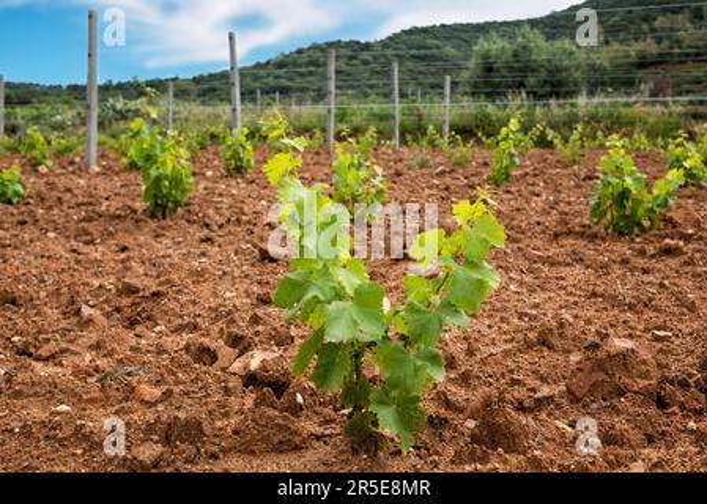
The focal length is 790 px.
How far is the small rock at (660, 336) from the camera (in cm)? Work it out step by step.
Opposite edges: (650, 334), (673, 336)
True size ≈ 10.6 cm
Size in the image = √((673 - 650)² + (336 - 334)²) = 23 px
Distance = focal length · true size / size in the image = 790 · 10.6 / 23 = 364.1 cm
